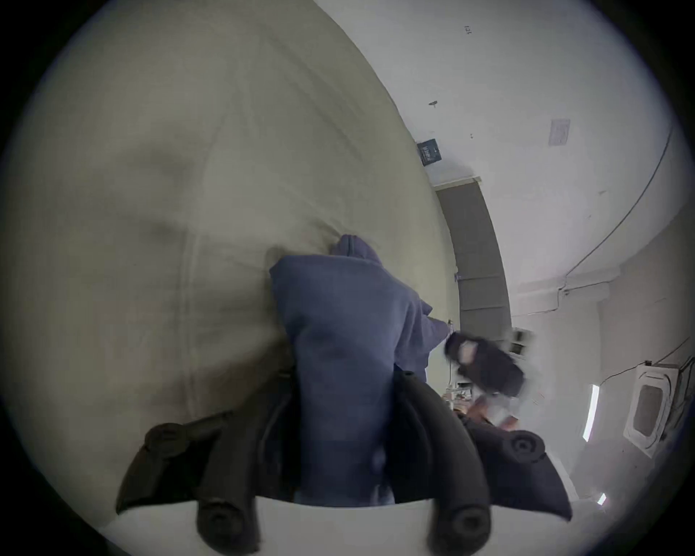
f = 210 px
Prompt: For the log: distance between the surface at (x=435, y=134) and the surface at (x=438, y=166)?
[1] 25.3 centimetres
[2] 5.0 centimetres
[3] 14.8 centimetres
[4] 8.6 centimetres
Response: [1]

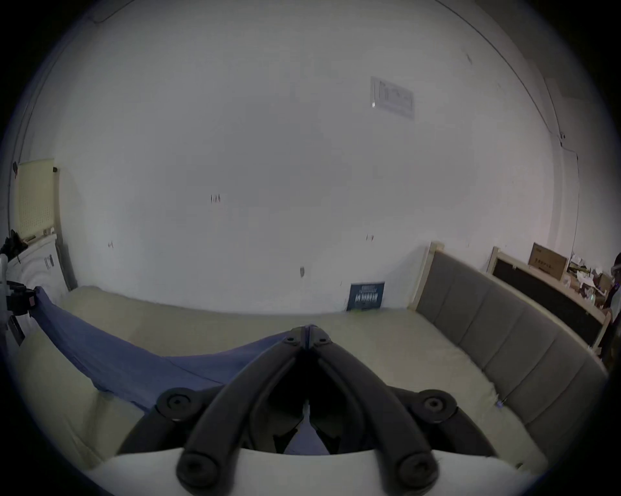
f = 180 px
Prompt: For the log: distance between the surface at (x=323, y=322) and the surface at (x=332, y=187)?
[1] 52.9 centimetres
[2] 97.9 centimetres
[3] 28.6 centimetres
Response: [1]

